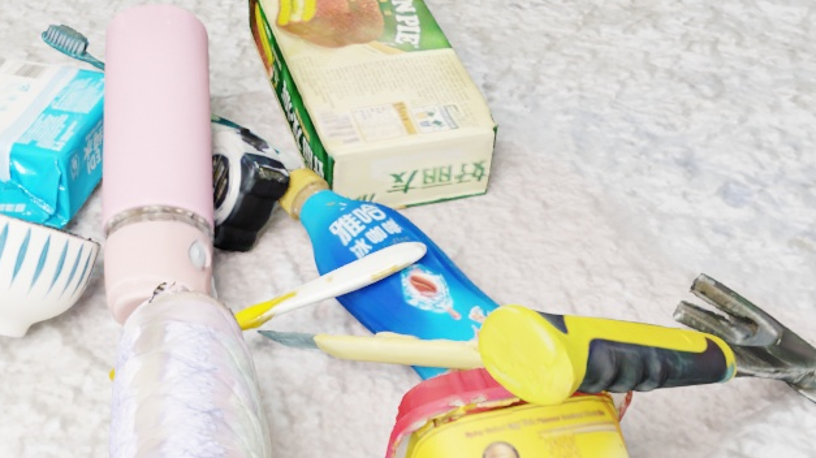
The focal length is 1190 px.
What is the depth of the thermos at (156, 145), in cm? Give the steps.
Opposite edges: (144, 5), (152, 297)
Actual size across the line of sight ≈ 17.5 cm
Apparent size = √((152 - 144)² + (297 - 5)²) = 292 px
Distance from the camera = focal length × actual size / apparent size = 1190 × 17.5 / 292 = 71.3 cm
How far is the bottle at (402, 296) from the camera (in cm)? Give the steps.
Opposite edges: (291, 172), (464, 341)
Actual size across the line of sight ≈ 13.9 cm
Apparent size = √((464 - 291)² + (341 - 172)²) = 242 px
Distance from the camera = focal length × actual size / apparent size = 1190 × 13.9 / 242 = 68.4 cm
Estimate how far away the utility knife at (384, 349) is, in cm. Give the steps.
Opposite edges: (263, 336), (481, 356)
Actual size across the line of sight ≈ 11.5 cm
Apparent size = √((481 - 263)² + (356 - 336)²) = 219 px
Distance from the camera = focal length × actual size / apparent size = 1190 × 11.5 / 219 = 62.5 cm
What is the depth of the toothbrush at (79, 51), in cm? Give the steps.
Opposite edges: (43, 33), (277, 150)
Actual size across the line of sight ≈ 17.4 cm
Apparent size = √((277 - 43)² + (150 - 33)²) = 262 px
Distance from the camera = focal length × actual size / apparent size = 1190 × 17.4 / 262 = 79.0 cm
